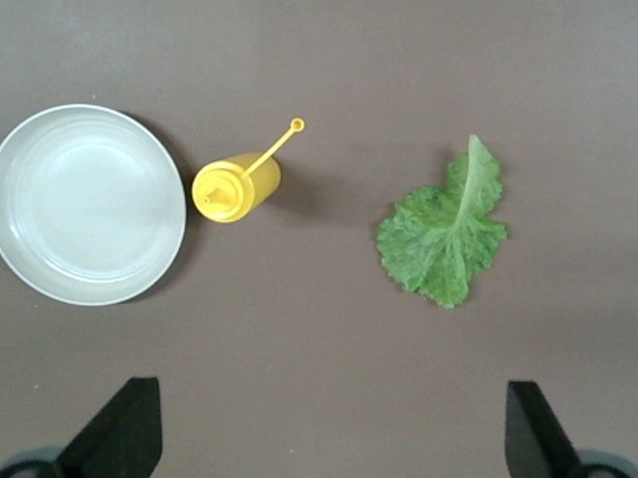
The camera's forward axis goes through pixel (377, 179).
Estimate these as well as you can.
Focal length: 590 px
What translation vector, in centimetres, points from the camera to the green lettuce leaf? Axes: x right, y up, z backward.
[6.5, -5.0, -57.3]
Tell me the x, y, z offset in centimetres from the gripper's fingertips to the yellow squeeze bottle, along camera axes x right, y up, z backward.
[-9.3, 5.4, -27.2]
